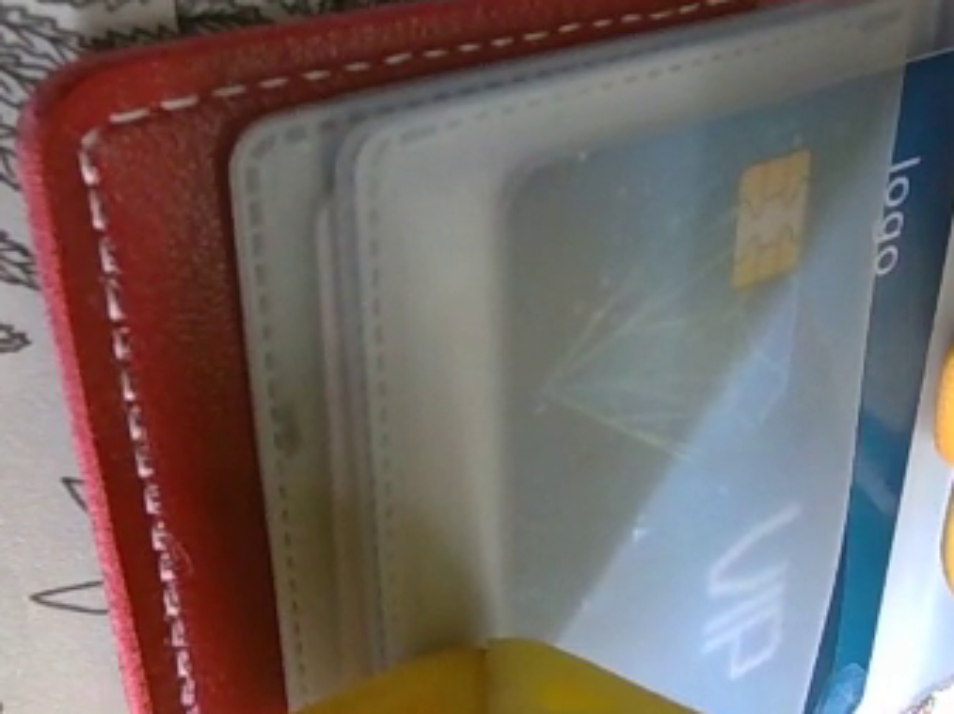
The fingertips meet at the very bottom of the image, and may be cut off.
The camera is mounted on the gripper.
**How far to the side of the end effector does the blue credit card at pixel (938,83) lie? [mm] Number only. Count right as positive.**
42

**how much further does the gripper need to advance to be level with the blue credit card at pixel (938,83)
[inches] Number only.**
1.2

